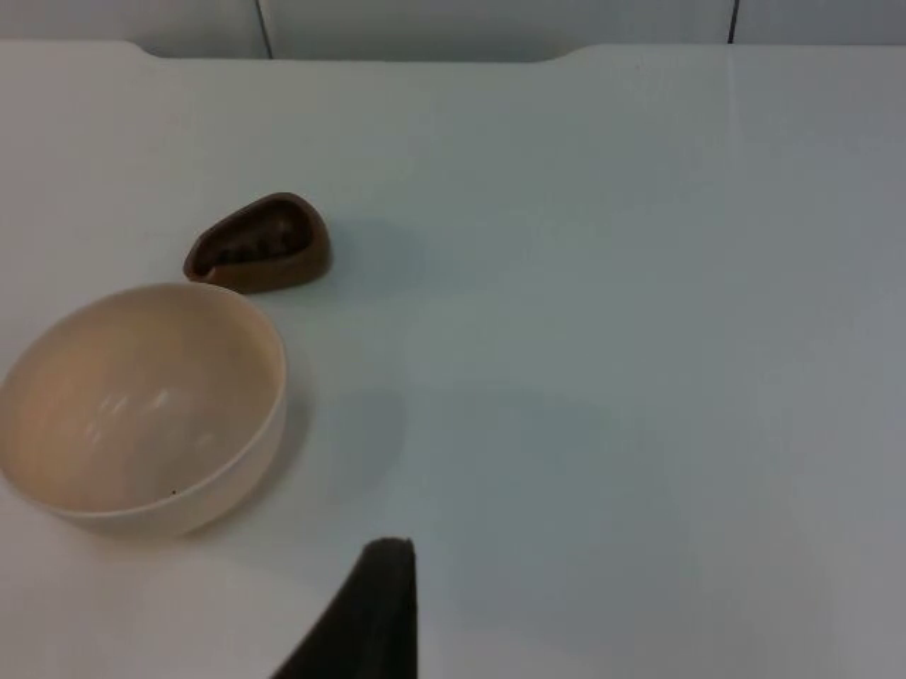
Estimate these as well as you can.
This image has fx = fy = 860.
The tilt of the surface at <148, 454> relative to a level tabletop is 1°.
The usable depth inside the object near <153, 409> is 2.6 inches.
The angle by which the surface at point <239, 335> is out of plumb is 14°.
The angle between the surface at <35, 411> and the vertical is 1°.
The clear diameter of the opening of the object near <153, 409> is 5.4 inches.
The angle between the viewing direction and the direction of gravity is 42°.
